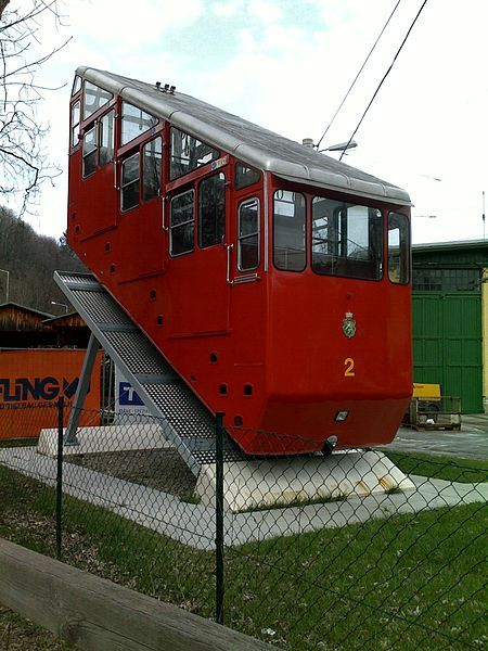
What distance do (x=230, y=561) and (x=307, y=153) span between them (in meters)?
6.01

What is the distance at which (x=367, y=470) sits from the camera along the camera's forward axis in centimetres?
934

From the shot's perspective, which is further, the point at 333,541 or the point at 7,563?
the point at 333,541

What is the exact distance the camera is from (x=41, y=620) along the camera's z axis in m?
4.19

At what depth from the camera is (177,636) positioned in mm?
3400

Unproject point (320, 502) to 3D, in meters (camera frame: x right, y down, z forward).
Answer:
(0.91, 2.11, 8.29)

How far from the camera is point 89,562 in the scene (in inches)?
229

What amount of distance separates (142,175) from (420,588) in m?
7.28

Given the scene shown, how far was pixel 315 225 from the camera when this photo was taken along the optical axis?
8172 millimetres

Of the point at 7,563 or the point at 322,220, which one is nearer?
the point at 7,563

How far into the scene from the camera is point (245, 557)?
5695 millimetres

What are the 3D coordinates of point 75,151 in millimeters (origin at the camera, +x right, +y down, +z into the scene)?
(-3036, -3134, 12562)

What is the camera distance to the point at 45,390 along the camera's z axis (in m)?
15.6

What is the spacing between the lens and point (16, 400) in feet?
50.0

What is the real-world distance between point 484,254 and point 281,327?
24645 millimetres

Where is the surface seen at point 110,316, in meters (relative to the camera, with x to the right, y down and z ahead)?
(-2.07, -0.14, 10.78)

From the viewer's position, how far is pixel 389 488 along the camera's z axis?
8.80 metres

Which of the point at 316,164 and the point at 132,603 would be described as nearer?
the point at 132,603

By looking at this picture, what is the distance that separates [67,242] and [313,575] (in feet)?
29.6

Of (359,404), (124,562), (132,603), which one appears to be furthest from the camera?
(359,404)

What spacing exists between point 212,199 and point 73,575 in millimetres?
5604

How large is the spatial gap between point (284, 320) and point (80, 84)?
705cm

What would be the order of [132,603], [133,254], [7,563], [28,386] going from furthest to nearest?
[28,386] → [133,254] → [7,563] → [132,603]
